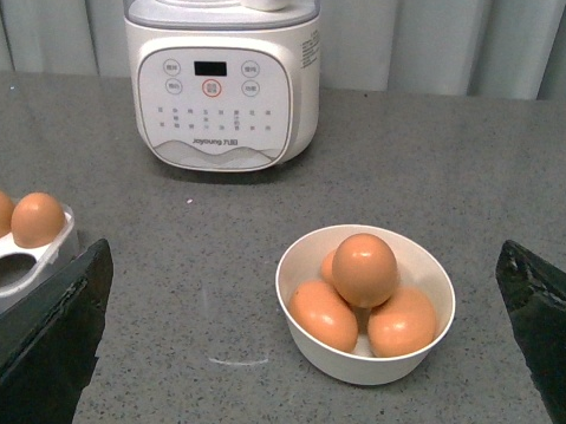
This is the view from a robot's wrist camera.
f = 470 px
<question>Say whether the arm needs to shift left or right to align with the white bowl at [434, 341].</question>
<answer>Right, that's it.</answer>
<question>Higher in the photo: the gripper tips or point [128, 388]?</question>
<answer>The gripper tips are higher in the photo.</answer>
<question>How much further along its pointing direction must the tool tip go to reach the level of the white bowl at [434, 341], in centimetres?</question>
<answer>11.2 centimetres from the fingertips.</answer>
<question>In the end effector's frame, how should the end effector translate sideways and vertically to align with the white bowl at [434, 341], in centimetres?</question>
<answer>Go 9.9 centimetres right and 17.6 centimetres down.</answer>
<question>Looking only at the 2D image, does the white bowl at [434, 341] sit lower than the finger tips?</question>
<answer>Yes.</answer>
